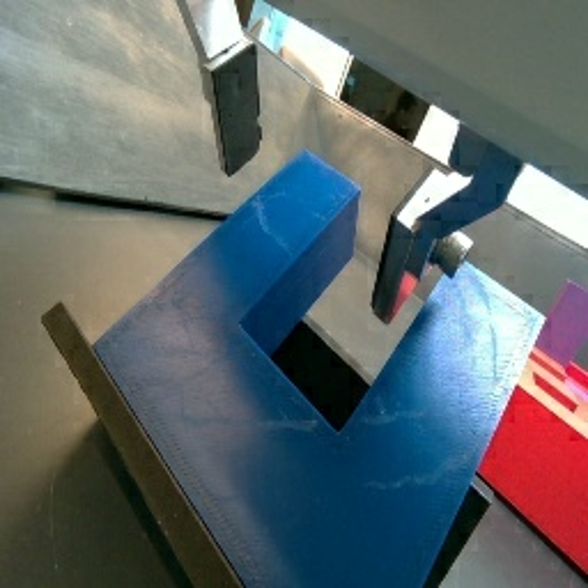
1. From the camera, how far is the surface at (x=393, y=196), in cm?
55.5
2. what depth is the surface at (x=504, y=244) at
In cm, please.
48.7
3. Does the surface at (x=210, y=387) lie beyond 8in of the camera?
no
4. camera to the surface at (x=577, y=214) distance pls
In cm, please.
70.1
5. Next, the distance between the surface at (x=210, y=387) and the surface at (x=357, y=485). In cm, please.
6.3
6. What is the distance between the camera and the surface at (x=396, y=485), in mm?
129
